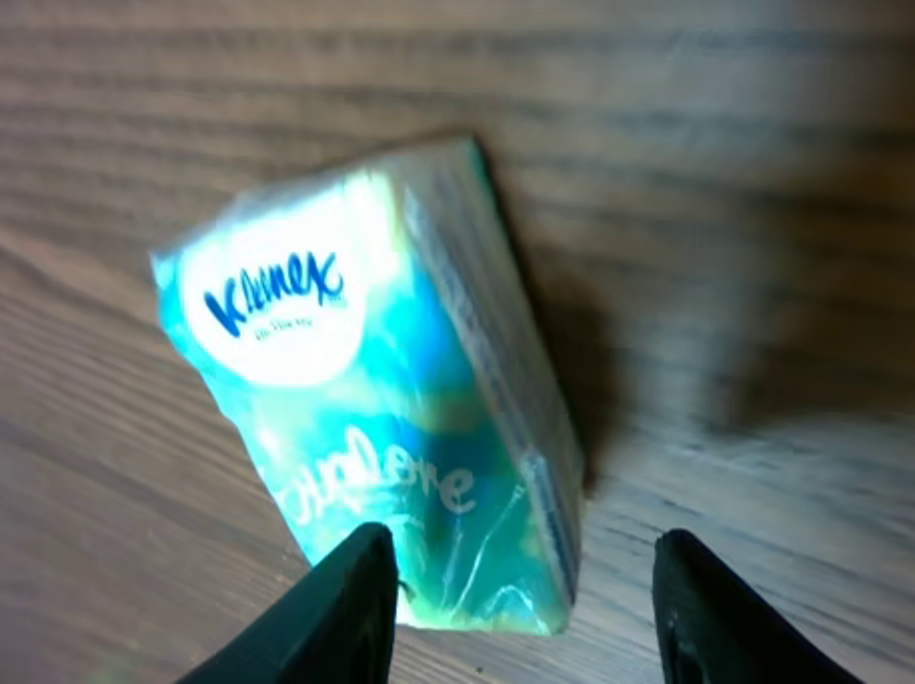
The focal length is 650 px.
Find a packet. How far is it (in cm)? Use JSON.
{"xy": [343, 305], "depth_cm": 8.6}
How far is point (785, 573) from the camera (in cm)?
11.3
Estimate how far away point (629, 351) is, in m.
0.105
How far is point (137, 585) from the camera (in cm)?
21.6
